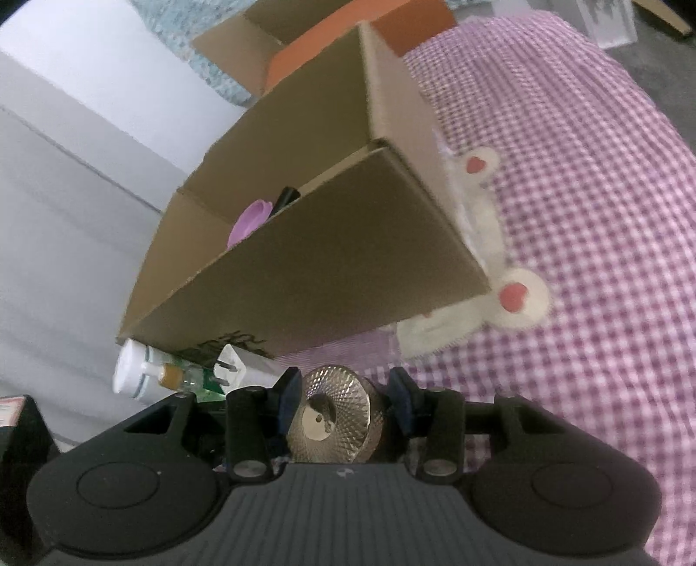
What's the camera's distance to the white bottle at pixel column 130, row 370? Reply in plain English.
About 21.7 centimetres.
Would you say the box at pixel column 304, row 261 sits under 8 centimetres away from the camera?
nope
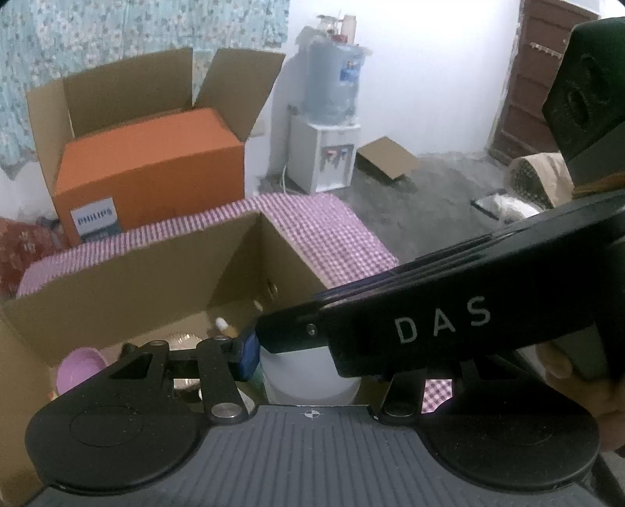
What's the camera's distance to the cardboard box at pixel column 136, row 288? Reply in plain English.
About 24.4 centimetres.
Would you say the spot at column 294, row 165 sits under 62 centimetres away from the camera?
nope
